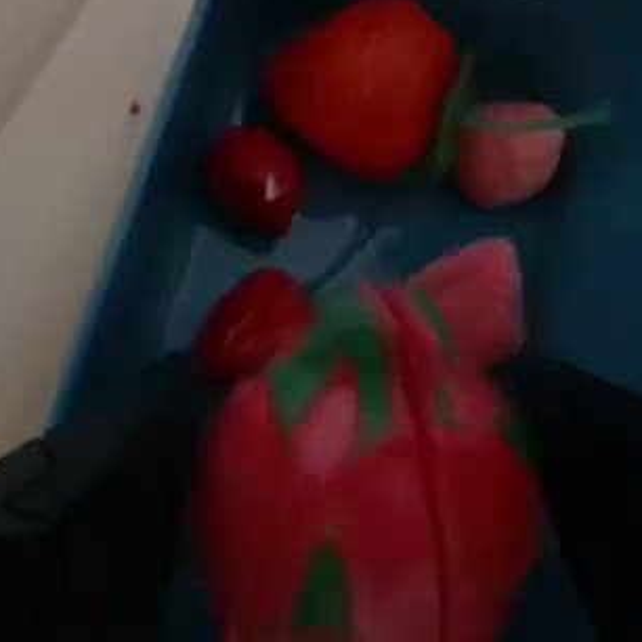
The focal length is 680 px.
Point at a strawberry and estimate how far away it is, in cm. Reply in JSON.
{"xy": [359, 84], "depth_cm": 13.8}
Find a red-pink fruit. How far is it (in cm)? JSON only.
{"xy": [357, 443], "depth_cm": 8.6}
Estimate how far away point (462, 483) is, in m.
0.08
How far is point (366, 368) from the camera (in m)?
0.09
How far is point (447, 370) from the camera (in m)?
0.09
